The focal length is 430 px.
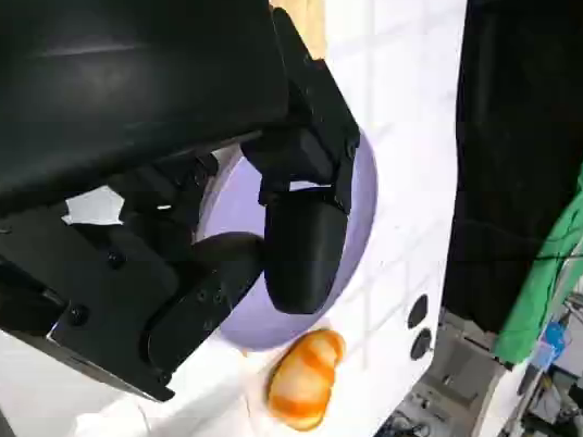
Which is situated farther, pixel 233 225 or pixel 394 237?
pixel 394 237

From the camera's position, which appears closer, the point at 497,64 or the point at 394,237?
the point at 394,237

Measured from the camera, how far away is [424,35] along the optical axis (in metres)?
0.42

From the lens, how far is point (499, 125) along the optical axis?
0.82 metres

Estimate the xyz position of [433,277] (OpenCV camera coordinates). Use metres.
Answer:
(0.216, 0.091, 0.650)

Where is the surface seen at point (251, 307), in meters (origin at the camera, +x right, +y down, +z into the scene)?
(-0.032, 0.072, 0.345)

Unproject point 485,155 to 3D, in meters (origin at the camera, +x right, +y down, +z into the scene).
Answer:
(0.392, -0.127, 0.863)

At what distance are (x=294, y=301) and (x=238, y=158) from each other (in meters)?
0.15

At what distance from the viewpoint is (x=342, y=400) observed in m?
0.55

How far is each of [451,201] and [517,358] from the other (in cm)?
56.8

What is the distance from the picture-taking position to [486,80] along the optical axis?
0.81 meters

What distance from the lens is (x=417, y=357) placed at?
70.4 centimetres

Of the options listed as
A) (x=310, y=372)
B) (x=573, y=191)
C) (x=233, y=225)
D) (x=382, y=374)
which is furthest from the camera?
(x=573, y=191)

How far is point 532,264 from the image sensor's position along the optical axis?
34.29 inches

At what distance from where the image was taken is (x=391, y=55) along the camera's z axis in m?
0.39

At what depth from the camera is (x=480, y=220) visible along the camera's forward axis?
3.019 feet

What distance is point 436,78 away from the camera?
0.47 meters

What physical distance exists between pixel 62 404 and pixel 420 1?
0.43 m

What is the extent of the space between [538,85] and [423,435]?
6.483ft

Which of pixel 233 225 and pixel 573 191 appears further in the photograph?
pixel 573 191

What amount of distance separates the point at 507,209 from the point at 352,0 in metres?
0.68

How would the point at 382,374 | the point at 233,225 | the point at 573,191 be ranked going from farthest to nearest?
1. the point at 573,191
2. the point at 382,374
3. the point at 233,225

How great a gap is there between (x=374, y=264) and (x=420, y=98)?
7.48 inches
